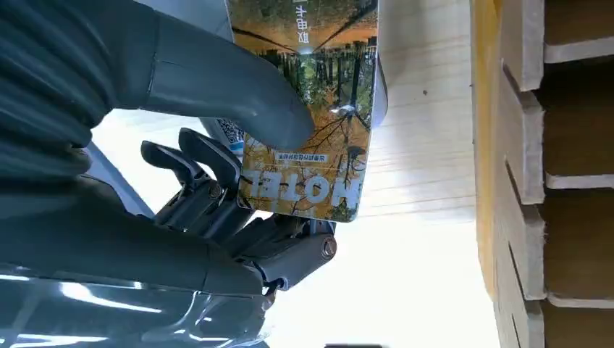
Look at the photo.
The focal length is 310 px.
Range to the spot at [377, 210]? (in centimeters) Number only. 21.1
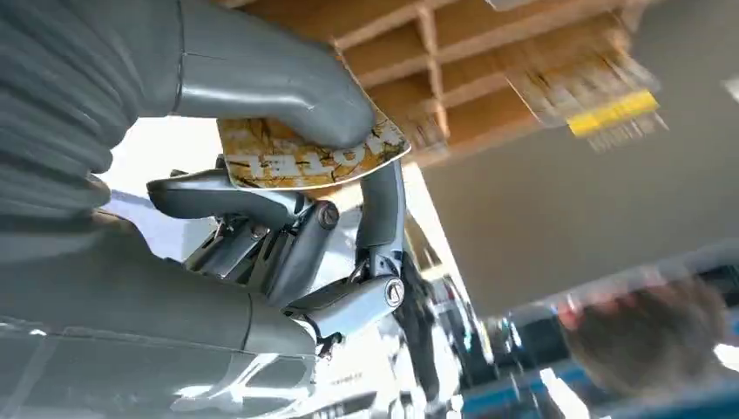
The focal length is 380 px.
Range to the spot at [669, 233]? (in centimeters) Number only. 28.6
